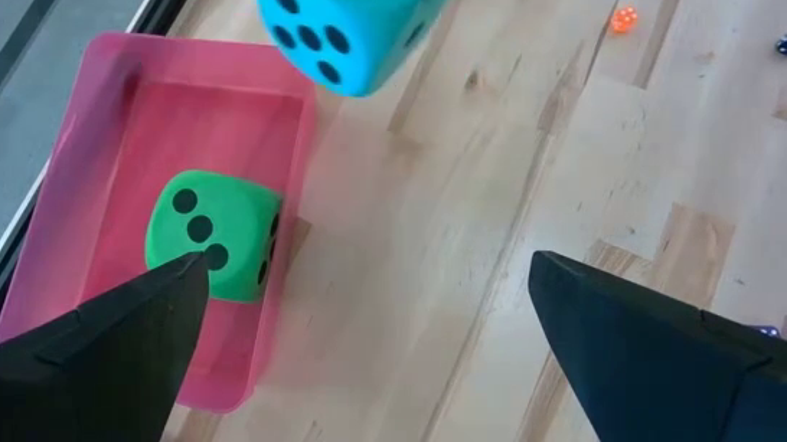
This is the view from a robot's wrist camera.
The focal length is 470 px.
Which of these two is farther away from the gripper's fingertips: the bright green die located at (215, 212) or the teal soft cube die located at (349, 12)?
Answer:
The bright green die
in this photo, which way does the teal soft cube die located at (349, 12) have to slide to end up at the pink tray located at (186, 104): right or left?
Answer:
Left
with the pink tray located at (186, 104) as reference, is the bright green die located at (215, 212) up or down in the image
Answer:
Down
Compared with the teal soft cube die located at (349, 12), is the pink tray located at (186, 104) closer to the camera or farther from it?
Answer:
Farther
